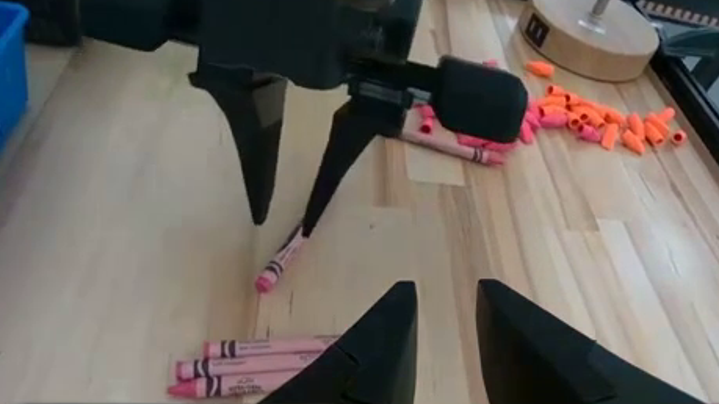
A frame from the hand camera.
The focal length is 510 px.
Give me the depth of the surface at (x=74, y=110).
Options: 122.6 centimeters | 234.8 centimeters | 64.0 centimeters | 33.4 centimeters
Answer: 33.4 centimeters
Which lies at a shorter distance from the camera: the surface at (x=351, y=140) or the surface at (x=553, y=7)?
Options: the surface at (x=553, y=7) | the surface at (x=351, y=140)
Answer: the surface at (x=351, y=140)
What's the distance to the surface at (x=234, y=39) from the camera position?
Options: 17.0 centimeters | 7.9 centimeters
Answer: 17.0 centimeters
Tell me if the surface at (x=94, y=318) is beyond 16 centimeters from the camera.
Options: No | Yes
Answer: Yes
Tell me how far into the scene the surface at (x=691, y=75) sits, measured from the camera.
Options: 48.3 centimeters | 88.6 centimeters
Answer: 48.3 centimeters
